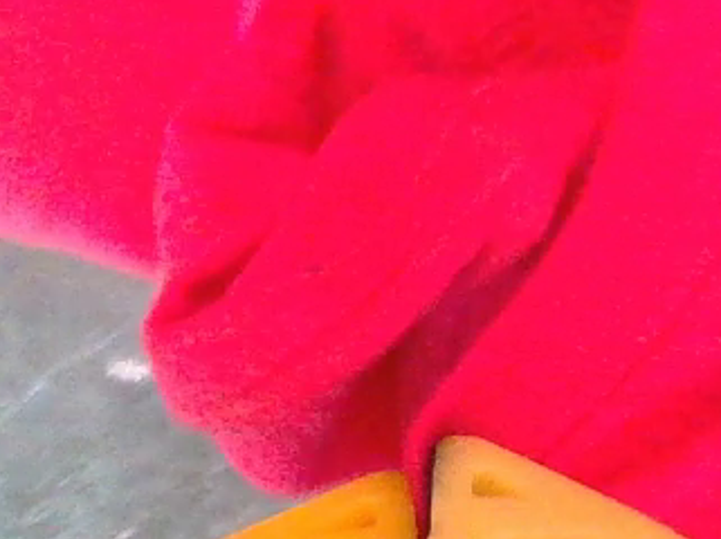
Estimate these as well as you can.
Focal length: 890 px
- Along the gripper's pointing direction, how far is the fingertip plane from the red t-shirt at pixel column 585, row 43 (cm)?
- 7.8 cm
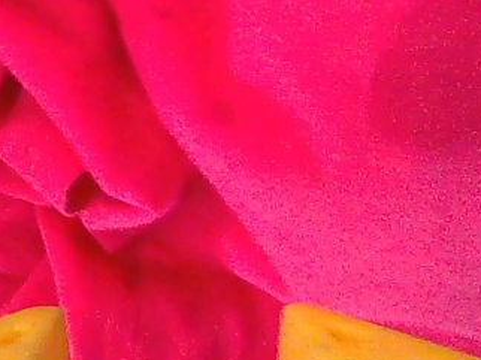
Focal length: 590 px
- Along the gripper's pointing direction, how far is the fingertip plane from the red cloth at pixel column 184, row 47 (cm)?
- 5.9 cm
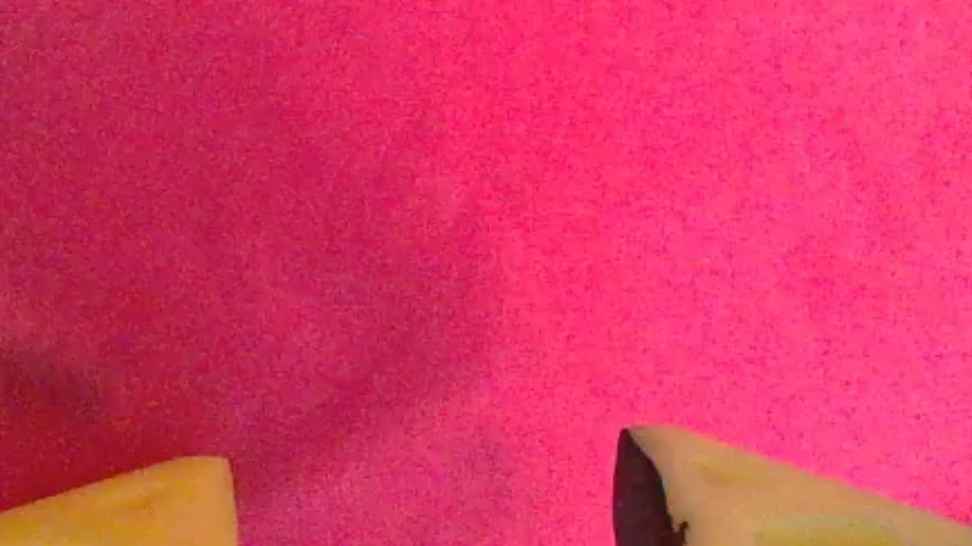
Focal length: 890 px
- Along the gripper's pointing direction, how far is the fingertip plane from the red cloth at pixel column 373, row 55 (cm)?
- 2.4 cm
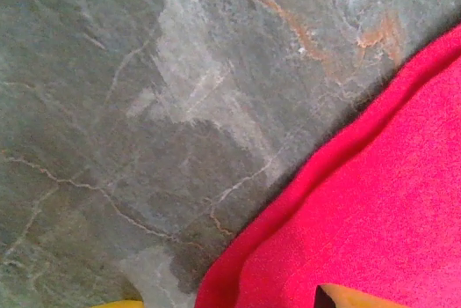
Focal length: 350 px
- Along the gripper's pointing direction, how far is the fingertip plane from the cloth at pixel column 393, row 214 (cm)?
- 2.3 cm
